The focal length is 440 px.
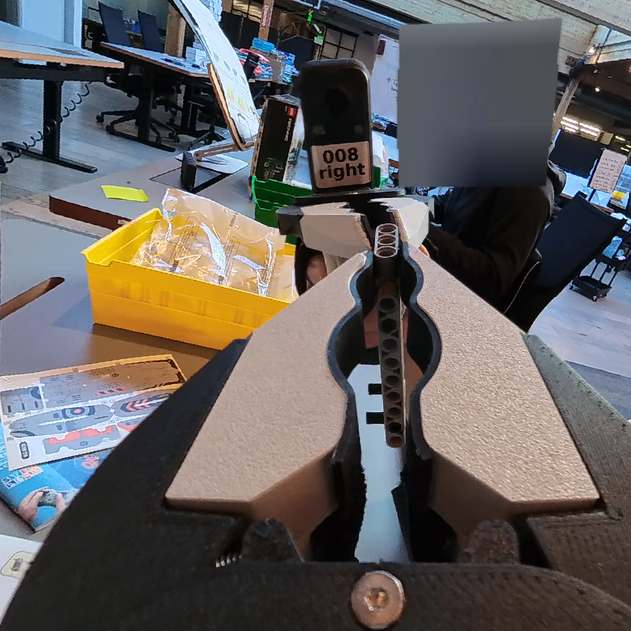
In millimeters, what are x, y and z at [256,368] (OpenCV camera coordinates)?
(-11, 10, 92)

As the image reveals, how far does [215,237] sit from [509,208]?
2.530 ft

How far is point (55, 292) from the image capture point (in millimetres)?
673

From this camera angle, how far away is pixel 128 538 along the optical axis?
0.067 meters

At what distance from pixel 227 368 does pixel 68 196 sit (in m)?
0.980

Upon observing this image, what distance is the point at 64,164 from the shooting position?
326.4 cm

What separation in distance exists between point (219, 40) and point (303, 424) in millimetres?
1574

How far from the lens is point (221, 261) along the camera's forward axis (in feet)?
2.198

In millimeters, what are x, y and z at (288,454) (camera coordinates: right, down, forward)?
(-3, 22, 74)

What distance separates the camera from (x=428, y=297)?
105 millimetres

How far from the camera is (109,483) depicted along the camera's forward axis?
0.075 metres

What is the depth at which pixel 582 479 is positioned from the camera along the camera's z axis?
0.204ft

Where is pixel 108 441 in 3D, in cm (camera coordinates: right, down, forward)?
(-19.0, 11.7, 46.9)

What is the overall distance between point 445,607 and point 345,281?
0.256ft

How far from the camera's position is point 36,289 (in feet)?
2.220

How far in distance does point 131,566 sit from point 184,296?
0.546 meters

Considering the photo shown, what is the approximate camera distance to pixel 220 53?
1.310 meters
